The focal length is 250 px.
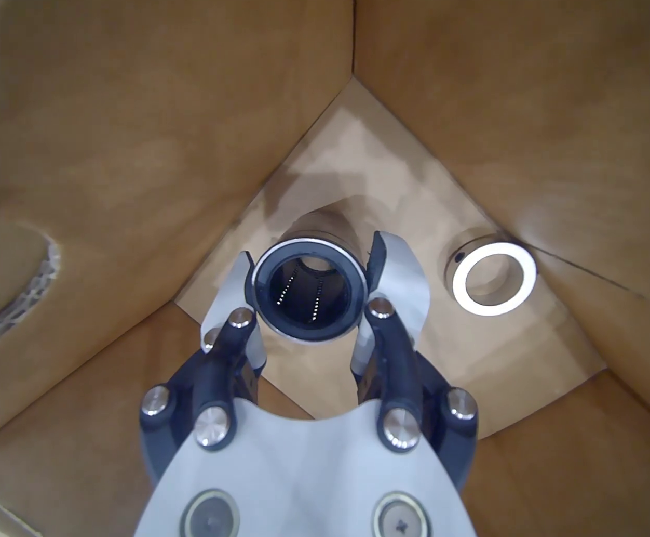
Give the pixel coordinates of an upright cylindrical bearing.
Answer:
(309,290)

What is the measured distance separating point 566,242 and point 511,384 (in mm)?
145

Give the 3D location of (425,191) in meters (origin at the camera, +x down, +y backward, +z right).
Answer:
(-0.047, -0.149, 0.061)

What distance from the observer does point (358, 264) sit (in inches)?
3.66

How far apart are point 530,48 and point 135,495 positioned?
0.246 meters

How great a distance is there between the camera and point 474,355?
0.188 metres

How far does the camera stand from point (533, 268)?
0.488ft

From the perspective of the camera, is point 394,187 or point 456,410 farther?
point 394,187

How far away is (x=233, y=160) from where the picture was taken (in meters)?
0.099

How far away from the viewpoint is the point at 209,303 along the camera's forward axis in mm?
197

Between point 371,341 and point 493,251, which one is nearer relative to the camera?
point 371,341

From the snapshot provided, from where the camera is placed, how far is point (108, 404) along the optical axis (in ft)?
0.457

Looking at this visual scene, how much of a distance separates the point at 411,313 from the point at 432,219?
0.284 feet

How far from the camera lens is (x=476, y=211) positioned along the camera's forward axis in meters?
0.150

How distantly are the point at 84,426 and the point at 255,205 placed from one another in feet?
0.528

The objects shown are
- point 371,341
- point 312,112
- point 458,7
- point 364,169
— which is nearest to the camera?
point 458,7

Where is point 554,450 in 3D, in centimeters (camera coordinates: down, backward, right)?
(14.0, -17.9, 17.6)

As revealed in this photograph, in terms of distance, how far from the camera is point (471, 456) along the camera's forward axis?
63 millimetres
